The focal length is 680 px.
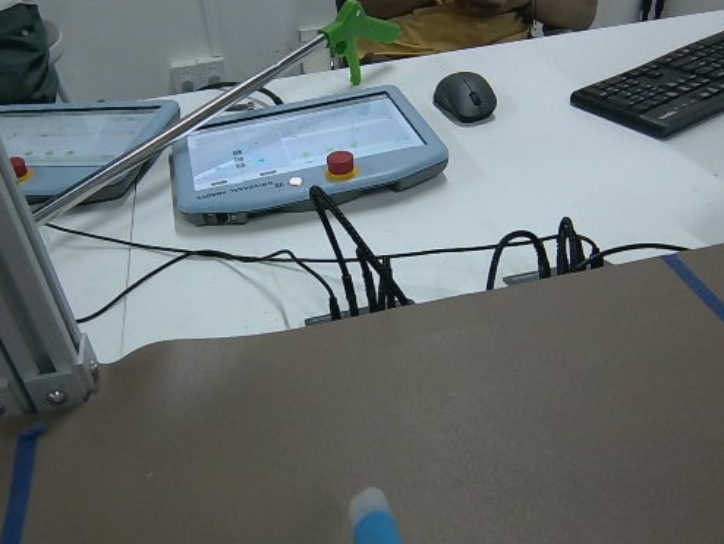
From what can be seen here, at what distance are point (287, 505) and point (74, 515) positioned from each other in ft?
0.341

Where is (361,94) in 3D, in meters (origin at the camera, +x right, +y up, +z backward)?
(-0.001, 0.233, -0.885)

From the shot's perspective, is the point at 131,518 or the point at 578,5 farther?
the point at 578,5

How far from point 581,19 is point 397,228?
0.990 m

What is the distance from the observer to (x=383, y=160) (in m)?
0.740

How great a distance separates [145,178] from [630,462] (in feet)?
2.145

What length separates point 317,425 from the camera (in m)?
0.359

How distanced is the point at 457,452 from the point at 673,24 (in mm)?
1023

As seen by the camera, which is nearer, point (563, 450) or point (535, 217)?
point (563, 450)

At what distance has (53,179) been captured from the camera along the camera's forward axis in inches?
29.81

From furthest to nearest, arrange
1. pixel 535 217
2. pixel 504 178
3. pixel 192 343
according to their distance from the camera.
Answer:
pixel 504 178, pixel 535 217, pixel 192 343

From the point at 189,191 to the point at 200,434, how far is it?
0.413 meters

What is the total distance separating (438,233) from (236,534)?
0.423m

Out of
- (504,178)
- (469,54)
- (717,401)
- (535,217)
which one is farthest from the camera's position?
(469,54)

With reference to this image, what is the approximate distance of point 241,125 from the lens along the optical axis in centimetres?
84.3

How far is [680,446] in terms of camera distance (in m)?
0.335

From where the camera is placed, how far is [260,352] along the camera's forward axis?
405 mm

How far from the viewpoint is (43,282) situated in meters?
0.336

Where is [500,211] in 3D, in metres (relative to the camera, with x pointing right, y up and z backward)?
(0.143, 0.062, -0.704)

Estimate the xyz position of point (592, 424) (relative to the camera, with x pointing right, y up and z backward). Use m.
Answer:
(0.117, -0.078, -0.349)

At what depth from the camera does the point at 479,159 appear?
2.605ft

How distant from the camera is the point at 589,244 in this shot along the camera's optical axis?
0.556 meters

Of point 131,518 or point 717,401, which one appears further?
point 717,401
